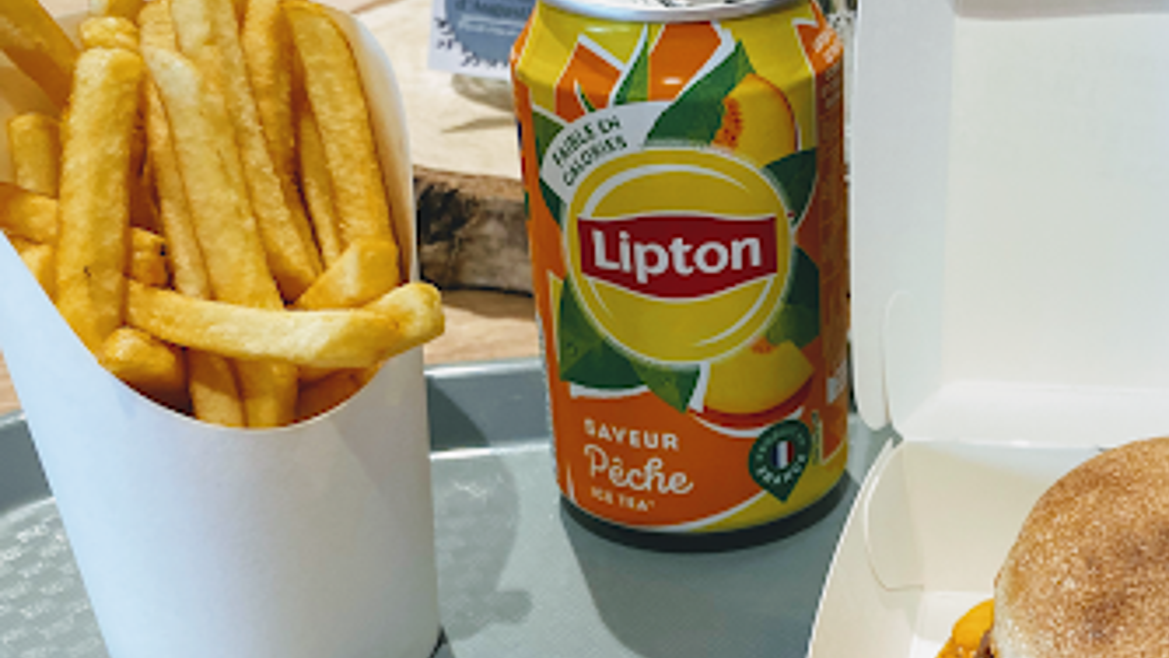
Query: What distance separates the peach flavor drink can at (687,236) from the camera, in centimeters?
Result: 45.9 cm
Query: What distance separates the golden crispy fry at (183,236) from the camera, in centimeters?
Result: 40.9 cm
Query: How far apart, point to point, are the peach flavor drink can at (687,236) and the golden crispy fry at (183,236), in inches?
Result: 3.8 in
